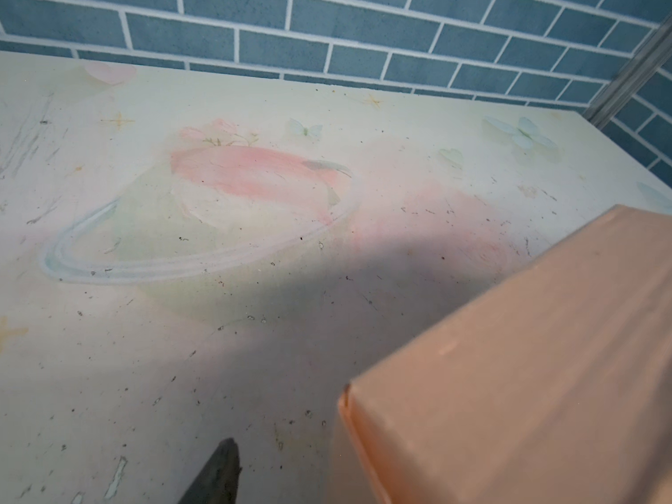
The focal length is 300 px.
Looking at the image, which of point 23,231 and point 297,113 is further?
point 297,113

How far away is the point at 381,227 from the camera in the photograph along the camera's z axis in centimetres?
29.0

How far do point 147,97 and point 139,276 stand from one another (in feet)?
0.72

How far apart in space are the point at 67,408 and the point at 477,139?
51.8 cm

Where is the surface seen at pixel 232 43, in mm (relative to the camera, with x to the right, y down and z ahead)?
(-131, -242, 376)

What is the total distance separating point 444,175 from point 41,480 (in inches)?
16.12

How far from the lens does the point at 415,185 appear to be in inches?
13.64

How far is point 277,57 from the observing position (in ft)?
1.34

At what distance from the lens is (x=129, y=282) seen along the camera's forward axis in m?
0.19

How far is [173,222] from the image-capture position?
0.23 m

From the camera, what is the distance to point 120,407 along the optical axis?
14.8cm

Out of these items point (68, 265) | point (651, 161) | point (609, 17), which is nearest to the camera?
point (68, 265)

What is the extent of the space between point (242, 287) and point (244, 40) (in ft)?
1.06

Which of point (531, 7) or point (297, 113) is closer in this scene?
point (297, 113)

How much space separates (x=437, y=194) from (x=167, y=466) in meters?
0.33

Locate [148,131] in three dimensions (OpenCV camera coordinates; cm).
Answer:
(-18.3, -11.0, 28.2)

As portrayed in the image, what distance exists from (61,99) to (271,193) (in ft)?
0.74

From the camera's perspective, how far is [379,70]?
476mm

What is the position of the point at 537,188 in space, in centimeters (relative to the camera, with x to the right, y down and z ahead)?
(25.7, -7.5, 41.6)

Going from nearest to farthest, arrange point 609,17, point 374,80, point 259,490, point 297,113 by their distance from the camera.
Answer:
point 259,490 < point 297,113 < point 374,80 < point 609,17

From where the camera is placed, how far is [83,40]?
1.042 feet

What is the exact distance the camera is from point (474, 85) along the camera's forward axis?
22.10 inches
